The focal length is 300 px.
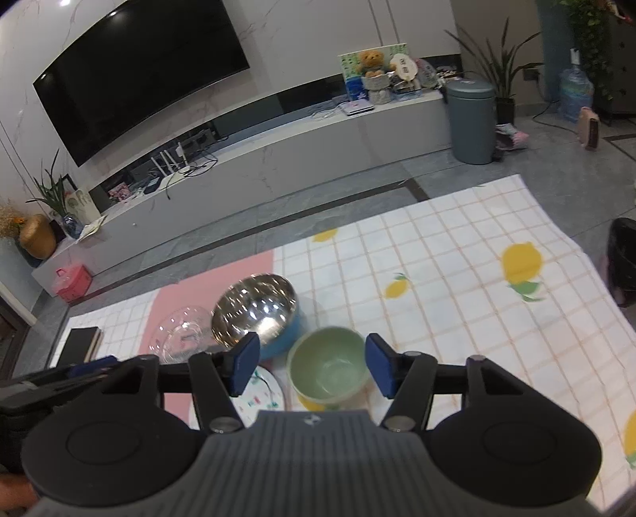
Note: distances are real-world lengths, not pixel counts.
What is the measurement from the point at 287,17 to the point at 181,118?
0.806m

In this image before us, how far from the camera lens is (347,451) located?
4.8 centimetres

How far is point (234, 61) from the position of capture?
1161mm

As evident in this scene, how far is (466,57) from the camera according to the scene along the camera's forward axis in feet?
4.165

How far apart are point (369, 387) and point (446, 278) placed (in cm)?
19.7

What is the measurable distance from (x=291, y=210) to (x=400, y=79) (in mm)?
922

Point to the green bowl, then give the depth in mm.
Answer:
(327, 365), 366 mm

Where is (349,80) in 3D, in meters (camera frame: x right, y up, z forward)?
(0.197, 1.013, 1.371)

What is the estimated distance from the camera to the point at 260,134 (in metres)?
1.521

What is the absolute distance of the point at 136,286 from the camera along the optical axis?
1447 millimetres

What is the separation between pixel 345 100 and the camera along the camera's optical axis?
1.500 meters

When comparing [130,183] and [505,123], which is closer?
[505,123]

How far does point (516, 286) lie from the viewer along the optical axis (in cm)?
36.2

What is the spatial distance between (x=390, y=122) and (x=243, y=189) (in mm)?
829

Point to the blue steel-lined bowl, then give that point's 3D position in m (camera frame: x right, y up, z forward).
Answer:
(256, 312), at (-0.083, -0.065, 0.429)

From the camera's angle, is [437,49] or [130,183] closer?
[437,49]

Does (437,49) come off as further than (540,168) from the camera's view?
Yes

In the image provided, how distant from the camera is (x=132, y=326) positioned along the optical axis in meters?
0.565

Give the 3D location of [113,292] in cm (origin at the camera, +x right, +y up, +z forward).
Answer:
(-120.4, -14.4, 149.6)
